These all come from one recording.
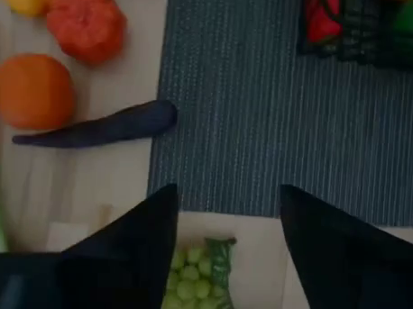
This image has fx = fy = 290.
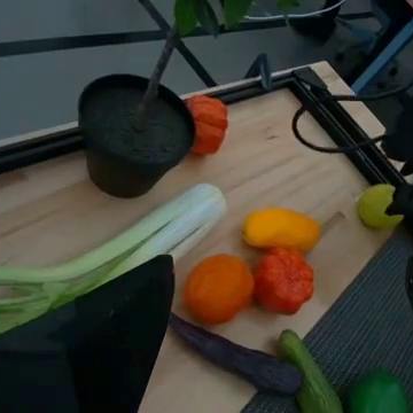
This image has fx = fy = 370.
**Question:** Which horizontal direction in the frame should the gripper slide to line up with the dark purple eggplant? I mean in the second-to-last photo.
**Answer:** left

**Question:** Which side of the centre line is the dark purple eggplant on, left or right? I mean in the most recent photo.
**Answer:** right

